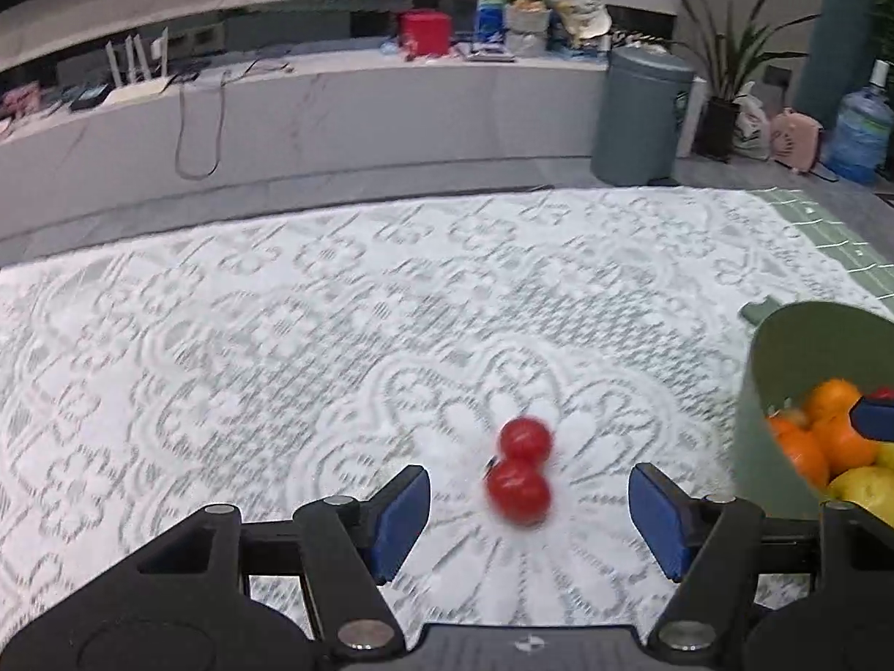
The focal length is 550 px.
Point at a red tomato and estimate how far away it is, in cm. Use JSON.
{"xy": [519, 492], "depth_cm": 25.9}
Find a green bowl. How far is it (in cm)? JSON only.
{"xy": [808, 343], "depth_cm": 32.2}
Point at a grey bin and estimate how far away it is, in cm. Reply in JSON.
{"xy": [645, 96], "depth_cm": 136.5}
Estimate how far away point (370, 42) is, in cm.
145.5
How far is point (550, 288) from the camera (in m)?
0.429
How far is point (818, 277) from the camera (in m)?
0.504
